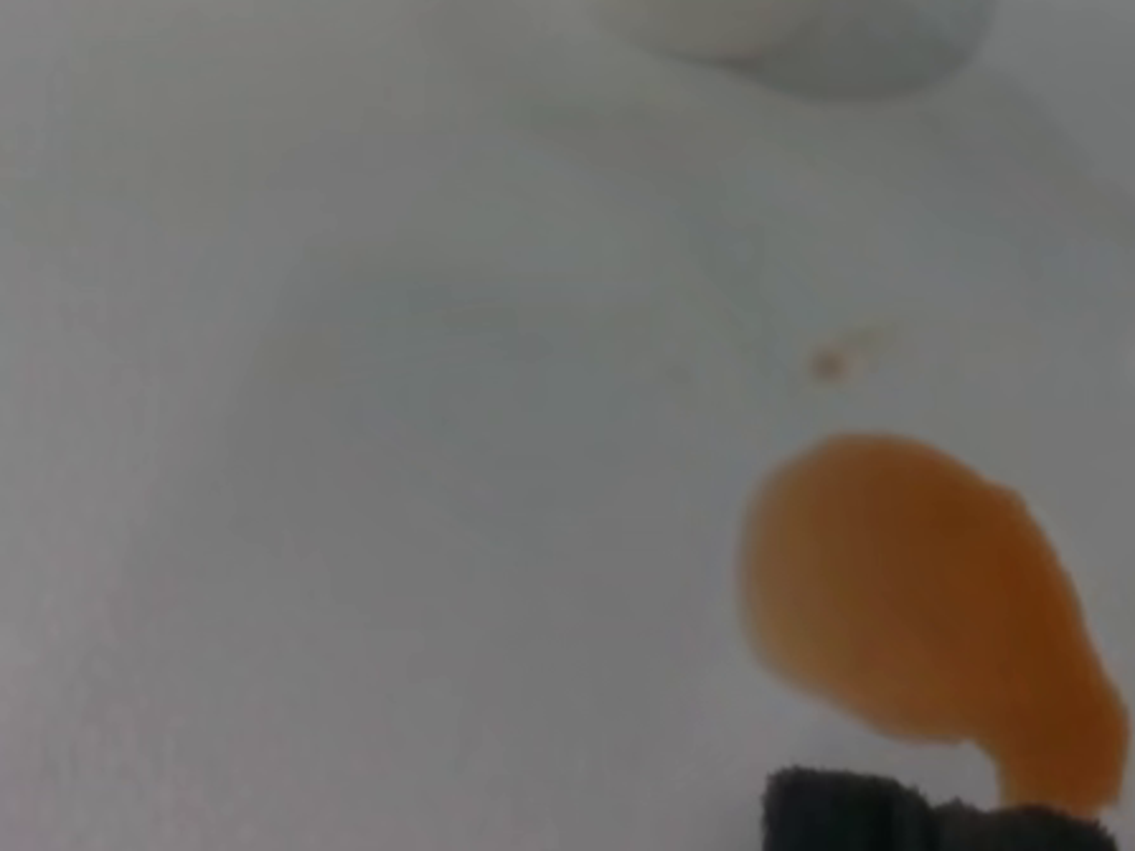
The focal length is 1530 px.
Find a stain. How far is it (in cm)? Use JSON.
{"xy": [905, 590], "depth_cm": 23.6}
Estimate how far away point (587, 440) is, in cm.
23.7
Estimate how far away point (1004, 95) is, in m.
0.29
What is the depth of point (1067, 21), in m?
0.30
